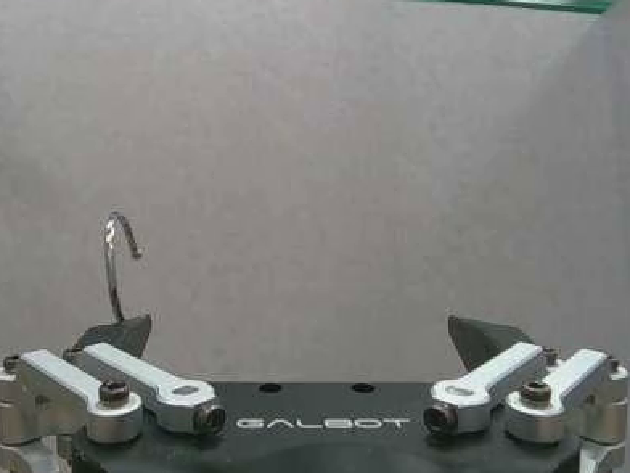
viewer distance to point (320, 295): 160 cm
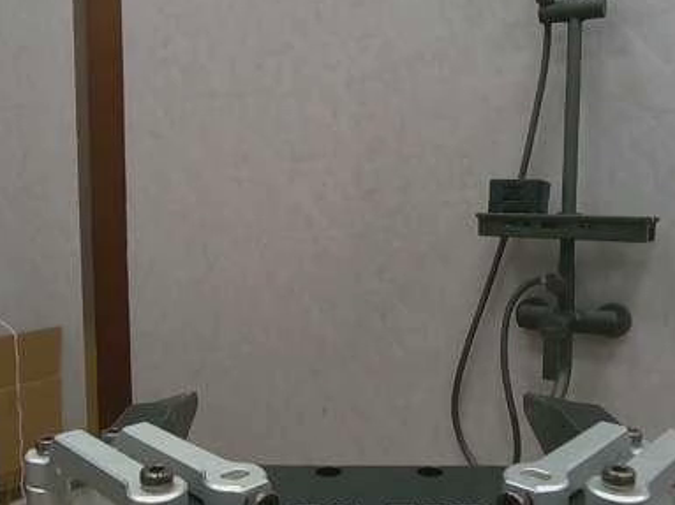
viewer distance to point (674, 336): 115 cm
